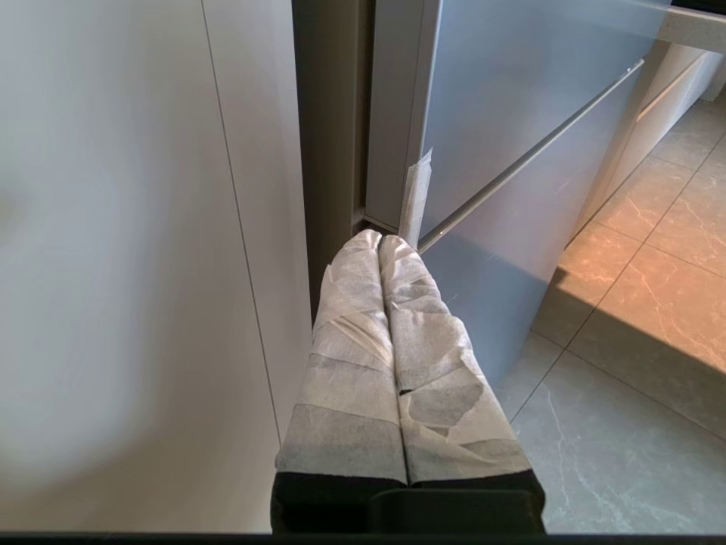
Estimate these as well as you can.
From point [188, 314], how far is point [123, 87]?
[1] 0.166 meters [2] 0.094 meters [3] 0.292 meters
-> 1
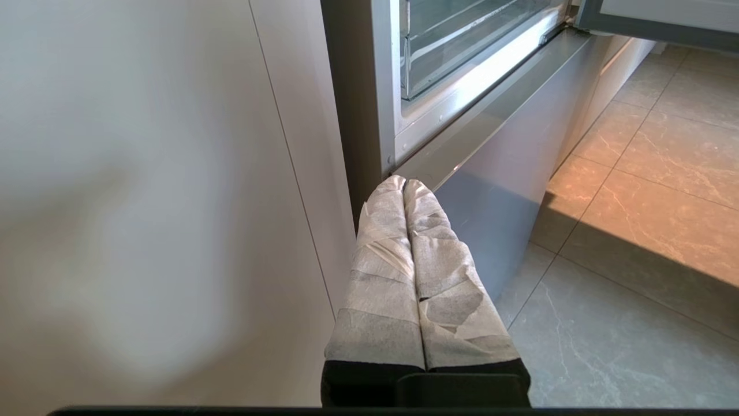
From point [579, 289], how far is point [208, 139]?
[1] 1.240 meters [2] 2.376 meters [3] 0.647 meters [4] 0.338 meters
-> 1
